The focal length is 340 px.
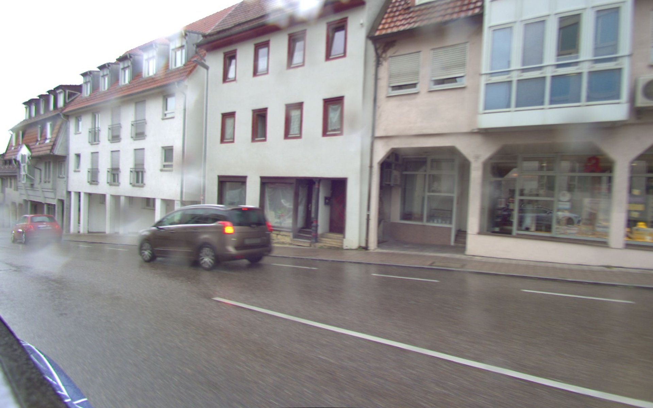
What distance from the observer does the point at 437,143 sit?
10.4m

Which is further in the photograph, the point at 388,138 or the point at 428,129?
the point at 388,138

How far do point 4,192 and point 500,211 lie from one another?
58.0 meters

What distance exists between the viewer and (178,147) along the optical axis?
58.3 ft

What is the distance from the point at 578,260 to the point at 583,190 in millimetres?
7068

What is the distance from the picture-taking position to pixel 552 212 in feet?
42.8

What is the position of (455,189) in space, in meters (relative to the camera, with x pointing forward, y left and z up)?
(12.15, -4.80, 0.45)

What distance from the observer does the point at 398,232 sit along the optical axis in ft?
43.6

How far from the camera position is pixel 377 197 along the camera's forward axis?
11612mm

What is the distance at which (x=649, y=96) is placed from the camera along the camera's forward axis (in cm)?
739

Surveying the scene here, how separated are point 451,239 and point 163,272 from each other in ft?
49.8

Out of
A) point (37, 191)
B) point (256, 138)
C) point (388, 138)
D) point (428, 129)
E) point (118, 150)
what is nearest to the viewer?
point (428, 129)

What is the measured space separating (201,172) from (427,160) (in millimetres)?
11705

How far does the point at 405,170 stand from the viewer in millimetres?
13390

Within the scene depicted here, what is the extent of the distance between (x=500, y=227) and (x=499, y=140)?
546 cm

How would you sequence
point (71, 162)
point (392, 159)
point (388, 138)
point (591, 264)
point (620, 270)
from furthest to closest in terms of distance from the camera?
point (71, 162) > point (392, 159) > point (388, 138) > point (591, 264) > point (620, 270)

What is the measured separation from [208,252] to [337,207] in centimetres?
633

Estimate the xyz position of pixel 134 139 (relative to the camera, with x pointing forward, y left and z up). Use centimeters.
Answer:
(2065, 1137, 377)

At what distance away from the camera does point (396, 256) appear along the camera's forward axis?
1015 cm

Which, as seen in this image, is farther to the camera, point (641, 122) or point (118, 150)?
point (118, 150)

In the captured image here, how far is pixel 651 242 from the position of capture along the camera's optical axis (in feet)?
30.9

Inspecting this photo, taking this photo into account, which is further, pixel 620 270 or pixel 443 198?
pixel 443 198

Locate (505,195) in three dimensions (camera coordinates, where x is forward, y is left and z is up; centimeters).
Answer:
(1254, -680, 26)
